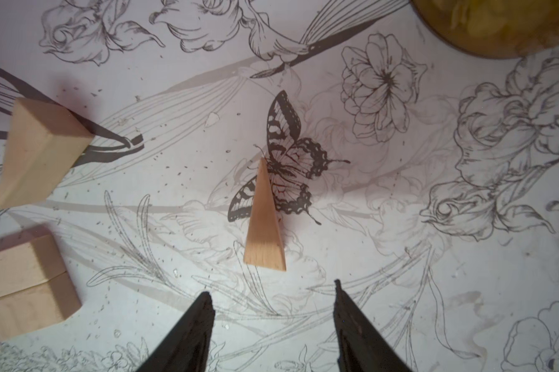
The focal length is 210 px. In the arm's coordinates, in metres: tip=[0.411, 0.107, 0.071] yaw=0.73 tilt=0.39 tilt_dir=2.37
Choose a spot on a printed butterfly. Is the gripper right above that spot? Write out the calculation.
Printed butterfly: at (297, 160)
Where the gripper would land: (276, 270)
Error right in the picture ≈ 0.014 m
Error up in the picture ≈ 0.062 m
Picture right, in the arm's axes = (cos(yaw), sin(yaw)) = (cos(0.73), sin(0.73)) = (0.745, 0.667)
Picture up, in the arm's axes = (-sin(yaw), cos(yaw)) = (-0.667, 0.745)
Move = error right × picture right + error up × picture up = 0.014 × (0.745, 0.667) + 0.062 × (-0.667, 0.745) = (-0.031, 0.056) m
Goal = tip + move = (0.411, 0.107) + (-0.031, 0.056) = (0.380, 0.163) m
Length of the move = √((-0.031)² + 0.056²) = 0.064 m
Lined up (within 0.02 m)? 0.064 ≥ 0.02, so no
